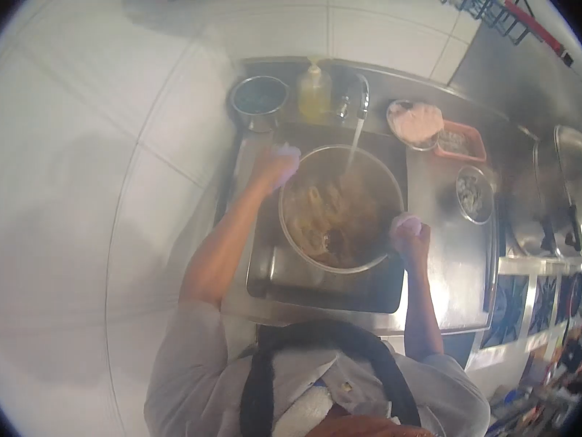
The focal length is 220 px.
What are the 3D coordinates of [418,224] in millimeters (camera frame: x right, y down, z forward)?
(295, 14, 458)

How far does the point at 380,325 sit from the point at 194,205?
57.5cm

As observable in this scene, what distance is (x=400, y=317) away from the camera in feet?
1.64

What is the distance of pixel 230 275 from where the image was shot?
1.236ft

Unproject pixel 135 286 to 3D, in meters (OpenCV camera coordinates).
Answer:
(-0.284, 0.123, 0.323)

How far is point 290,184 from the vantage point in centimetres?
64.5

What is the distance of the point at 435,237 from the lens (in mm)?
560

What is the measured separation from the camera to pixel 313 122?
2.045 feet

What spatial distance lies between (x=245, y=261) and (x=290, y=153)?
0.29 metres

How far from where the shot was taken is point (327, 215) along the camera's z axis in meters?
0.65

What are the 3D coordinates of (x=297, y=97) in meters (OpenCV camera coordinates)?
(0.019, -0.344, 0.570)

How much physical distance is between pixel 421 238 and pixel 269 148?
39.7 cm

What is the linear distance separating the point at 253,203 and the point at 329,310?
0.34 m

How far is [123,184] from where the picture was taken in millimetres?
276

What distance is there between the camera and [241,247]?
40.2 cm

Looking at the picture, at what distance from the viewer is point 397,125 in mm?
530
